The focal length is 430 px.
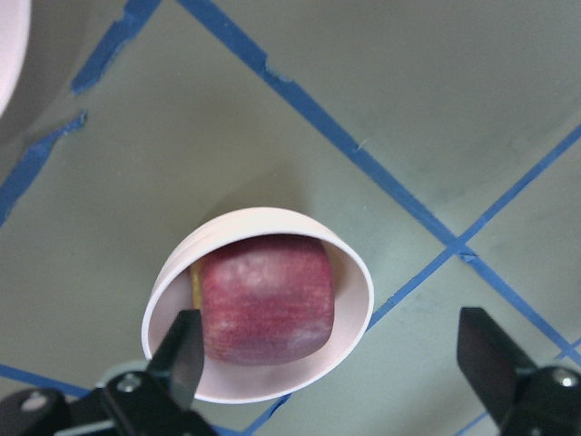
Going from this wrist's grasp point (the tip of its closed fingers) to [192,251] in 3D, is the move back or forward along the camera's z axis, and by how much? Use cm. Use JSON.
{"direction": "forward", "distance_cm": 3.1}

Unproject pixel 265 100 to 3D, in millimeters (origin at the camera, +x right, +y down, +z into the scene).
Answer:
(-16, -58, 212)

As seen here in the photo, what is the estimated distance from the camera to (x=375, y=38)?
20.9 cm

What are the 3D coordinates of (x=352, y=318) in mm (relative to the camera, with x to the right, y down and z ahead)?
(31, 58, 243)

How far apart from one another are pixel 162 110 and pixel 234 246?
0.241 feet

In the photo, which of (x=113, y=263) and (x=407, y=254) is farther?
(x=407, y=254)

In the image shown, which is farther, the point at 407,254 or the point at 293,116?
the point at 407,254

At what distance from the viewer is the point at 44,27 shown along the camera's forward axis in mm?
172

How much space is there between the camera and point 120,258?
239mm

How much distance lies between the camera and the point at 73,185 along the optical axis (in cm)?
21.0

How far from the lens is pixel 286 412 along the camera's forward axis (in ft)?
1.17

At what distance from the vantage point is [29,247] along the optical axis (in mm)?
221

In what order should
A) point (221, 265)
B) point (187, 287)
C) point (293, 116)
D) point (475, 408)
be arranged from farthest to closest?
point (475, 408)
point (187, 287)
point (293, 116)
point (221, 265)

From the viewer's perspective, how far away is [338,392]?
0.36 m

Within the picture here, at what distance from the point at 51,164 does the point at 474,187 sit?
0.24 meters

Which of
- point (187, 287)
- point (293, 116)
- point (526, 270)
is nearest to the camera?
point (293, 116)

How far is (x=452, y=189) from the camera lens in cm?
27.4

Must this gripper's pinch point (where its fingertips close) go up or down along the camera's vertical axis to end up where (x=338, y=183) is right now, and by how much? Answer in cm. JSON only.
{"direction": "up", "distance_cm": 5.8}

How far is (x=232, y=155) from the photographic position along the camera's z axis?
22.3 centimetres

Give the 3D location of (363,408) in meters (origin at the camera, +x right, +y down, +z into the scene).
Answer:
(0.059, 0.172, 0.381)

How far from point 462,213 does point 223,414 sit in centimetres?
23.8

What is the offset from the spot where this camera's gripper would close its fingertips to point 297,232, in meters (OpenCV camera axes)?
(-0.012, -0.032, 0.031)

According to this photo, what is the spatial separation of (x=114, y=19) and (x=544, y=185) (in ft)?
0.92

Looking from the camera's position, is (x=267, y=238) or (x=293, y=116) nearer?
(x=267, y=238)

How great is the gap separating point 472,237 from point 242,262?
186mm

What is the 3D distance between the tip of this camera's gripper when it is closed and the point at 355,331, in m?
0.09

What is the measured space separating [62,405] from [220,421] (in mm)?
275
